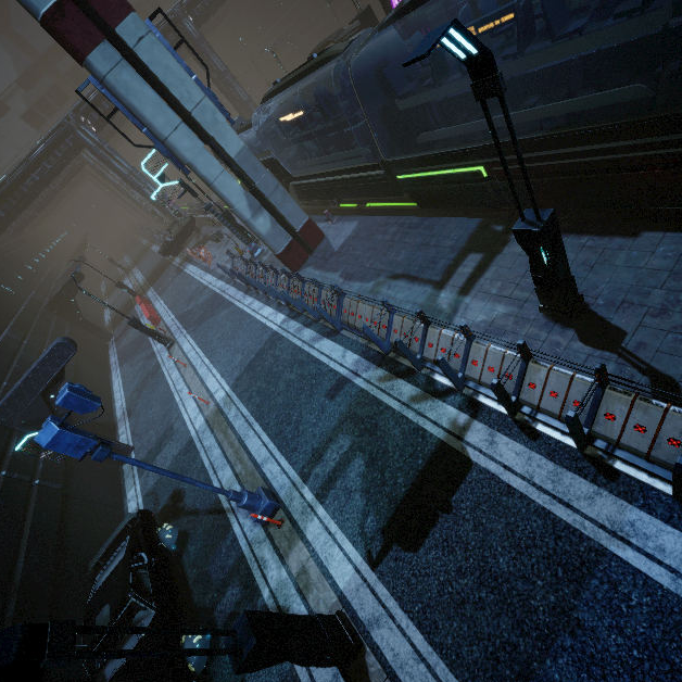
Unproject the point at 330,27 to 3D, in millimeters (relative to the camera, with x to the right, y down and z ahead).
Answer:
(-1098, -34185, 37692)

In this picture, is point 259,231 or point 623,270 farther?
point 259,231

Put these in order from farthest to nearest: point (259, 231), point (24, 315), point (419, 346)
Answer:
point (24, 315) > point (259, 231) > point (419, 346)

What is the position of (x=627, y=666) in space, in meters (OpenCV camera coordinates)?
(3.49, 3.97, 4.24)

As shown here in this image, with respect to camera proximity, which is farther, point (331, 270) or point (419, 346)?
point (331, 270)

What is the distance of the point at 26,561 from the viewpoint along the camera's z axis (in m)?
8.81

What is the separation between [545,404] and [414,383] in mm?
2962

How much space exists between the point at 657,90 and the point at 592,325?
4067 millimetres

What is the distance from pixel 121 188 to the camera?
44.1 m

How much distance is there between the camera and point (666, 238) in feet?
22.0

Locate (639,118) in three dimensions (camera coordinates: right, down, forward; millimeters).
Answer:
(5071, -3776, 5846)

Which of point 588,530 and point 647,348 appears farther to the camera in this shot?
point 647,348

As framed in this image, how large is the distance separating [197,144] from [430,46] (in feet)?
35.4

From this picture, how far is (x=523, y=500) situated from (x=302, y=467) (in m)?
5.24

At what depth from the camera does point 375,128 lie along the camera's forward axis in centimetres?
1032

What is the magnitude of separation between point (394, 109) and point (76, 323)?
29.0m

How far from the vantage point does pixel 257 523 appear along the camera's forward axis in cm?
896

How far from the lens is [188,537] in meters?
10.2

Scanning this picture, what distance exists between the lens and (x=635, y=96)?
5817 mm

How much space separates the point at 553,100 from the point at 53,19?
501 inches

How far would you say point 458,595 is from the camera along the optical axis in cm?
562

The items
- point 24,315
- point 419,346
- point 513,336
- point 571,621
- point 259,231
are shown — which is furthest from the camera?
point 24,315

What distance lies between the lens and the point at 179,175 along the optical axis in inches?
2847
